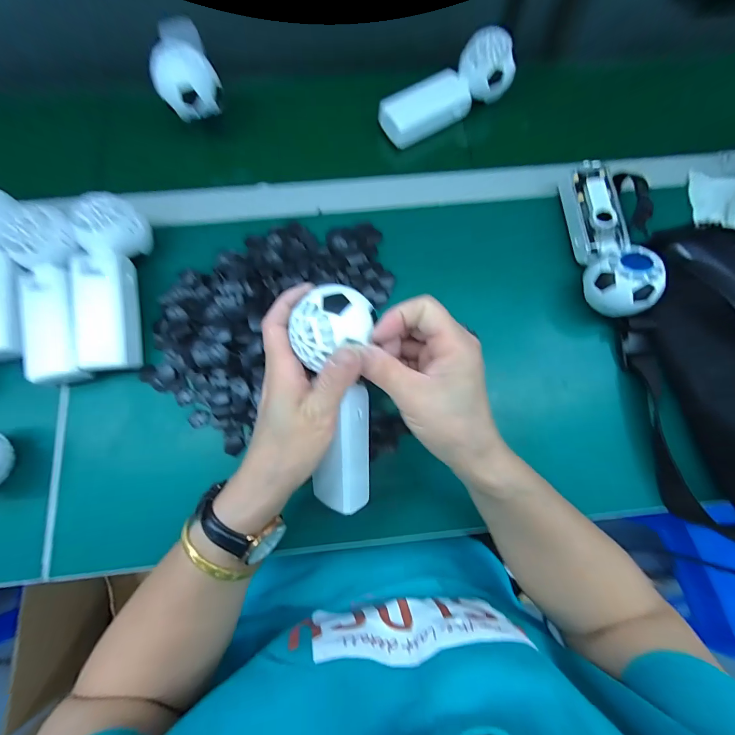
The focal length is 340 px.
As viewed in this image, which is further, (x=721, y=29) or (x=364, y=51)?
(x=721, y=29)

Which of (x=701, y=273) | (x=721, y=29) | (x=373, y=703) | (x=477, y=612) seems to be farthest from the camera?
(x=721, y=29)

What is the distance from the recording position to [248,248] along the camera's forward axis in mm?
363

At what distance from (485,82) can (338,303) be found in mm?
378

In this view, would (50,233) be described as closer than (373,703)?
No

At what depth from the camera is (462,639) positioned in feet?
0.697

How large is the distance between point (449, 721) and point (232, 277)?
1.203 feet

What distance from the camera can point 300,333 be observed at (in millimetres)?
220

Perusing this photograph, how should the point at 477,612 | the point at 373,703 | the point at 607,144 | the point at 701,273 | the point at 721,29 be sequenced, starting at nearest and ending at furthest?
the point at 373,703
the point at 477,612
the point at 701,273
the point at 721,29
the point at 607,144

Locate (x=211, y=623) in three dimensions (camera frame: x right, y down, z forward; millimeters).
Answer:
(-107, 175, 229)

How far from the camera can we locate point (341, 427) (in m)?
0.242

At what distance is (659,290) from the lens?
30.4cm

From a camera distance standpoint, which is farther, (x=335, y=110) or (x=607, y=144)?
(x=607, y=144)

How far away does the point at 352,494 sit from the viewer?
10.28 inches

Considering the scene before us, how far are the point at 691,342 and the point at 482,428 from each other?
261 millimetres

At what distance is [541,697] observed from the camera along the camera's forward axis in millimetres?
177

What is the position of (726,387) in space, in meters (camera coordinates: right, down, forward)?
(0.312, 0.017, 0.291)

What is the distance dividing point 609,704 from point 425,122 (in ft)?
1.743

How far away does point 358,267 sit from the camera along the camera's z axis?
0.353 meters

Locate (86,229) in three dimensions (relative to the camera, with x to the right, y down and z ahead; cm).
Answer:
(-25.9, -12.7, 30.9)

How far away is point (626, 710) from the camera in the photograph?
187mm

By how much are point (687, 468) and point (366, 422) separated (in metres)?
0.330

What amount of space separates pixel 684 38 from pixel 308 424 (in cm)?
100.6
